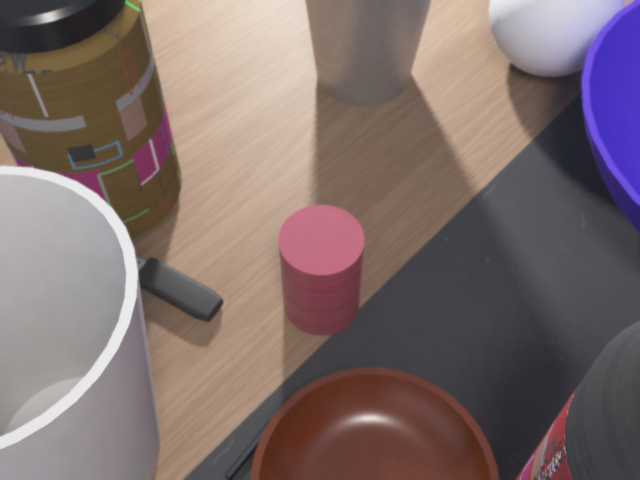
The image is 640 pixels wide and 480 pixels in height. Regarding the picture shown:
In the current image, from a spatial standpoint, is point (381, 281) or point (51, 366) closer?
point (51, 366)

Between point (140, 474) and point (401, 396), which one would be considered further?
point (401, 396)

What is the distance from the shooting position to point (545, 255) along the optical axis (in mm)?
346

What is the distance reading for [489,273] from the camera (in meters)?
0.340

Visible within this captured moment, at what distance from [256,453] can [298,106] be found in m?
0.194

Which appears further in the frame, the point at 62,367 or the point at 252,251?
the point at 252,251

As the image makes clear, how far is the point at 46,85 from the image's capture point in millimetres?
265

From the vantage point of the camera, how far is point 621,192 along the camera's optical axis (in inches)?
11.68

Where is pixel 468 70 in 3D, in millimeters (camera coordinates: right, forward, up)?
(81, 417, 92)

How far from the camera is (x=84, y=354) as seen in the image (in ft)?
0.974

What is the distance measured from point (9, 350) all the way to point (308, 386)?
111mm

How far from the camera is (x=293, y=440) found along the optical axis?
0.941ft

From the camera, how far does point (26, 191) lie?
23.1cm

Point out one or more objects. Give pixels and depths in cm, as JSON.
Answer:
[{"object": "cylinder", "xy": [321, 268], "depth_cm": 28.5}]

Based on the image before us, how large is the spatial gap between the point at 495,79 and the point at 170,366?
230mm

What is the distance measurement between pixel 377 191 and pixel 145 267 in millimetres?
115

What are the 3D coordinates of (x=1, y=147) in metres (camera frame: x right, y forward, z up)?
(-0.160, 0.385, 0.047)

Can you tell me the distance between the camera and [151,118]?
1.014ft
